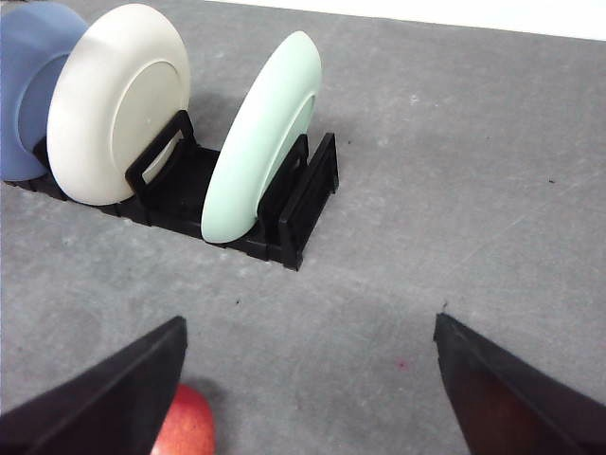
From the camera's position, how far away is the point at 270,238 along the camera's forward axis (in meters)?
0.415

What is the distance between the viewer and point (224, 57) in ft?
2.183

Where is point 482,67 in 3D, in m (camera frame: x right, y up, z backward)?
(0.233, 0.215, -0.585)

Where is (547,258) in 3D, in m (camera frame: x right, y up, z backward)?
(0.222, -0.030, -0.403)

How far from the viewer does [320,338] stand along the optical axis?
379mm

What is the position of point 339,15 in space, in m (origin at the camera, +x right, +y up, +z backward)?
(0.046, 0.346, -0.707)

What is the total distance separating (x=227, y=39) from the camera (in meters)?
0.696

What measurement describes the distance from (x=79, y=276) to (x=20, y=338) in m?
0.076

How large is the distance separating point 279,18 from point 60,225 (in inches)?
18.77

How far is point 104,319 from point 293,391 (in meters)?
0.196

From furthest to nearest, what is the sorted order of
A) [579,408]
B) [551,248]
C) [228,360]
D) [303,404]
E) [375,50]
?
[375,50] > [551,248] > [228,360] > [303,404] > [579,408]

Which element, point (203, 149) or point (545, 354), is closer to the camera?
point (545, 354)

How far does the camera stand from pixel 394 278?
0.407m

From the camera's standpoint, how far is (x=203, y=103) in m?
0.601

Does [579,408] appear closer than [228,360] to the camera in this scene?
Yes

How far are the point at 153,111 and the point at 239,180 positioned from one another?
177mm

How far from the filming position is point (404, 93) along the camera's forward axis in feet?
1.869

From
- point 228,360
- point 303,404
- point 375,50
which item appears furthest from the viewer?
point 375,50

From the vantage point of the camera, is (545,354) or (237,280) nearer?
(545,354)

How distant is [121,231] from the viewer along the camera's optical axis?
476mm

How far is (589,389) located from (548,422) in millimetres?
325

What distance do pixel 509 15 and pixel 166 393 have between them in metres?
0.694

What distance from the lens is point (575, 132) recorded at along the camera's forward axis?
0.496 meters
